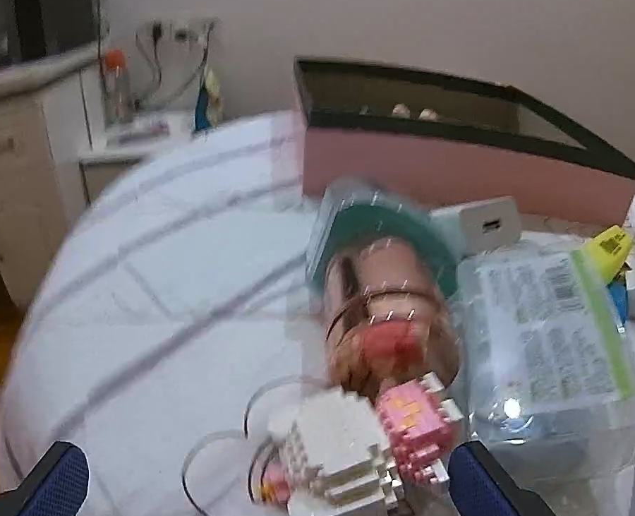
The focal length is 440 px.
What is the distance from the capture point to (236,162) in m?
0.316

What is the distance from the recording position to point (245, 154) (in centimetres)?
33.2

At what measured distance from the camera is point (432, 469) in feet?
0.334

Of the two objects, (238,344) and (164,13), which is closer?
(238,344)

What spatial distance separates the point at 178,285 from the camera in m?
0.188

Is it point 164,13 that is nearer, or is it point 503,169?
point 503,169

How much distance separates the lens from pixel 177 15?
3.926 feet

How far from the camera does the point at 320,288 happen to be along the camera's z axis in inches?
7.11

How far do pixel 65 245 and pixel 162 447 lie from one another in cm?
15.3

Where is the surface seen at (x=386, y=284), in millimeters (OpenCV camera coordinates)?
(23, 8, 141)

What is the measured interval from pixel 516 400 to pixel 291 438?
0.215ft

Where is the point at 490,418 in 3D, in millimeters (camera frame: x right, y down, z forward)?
(50, 43, 111)

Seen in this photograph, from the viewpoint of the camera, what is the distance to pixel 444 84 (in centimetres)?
46.2

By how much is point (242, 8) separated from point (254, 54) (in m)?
0.163

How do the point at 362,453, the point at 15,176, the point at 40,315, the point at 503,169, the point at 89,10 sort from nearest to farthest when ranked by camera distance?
the point at 362,453 → the point at 40,315 → the point at 503,169 → the point at 15,176 → the point at 89,10

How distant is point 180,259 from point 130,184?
10.9 centimetres

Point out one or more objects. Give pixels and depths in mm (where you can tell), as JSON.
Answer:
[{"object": "clear plastic case", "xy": [543, 342]}, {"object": "rose-gold bottle", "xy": [388, 314], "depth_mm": 130}]

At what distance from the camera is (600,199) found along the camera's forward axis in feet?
0.964
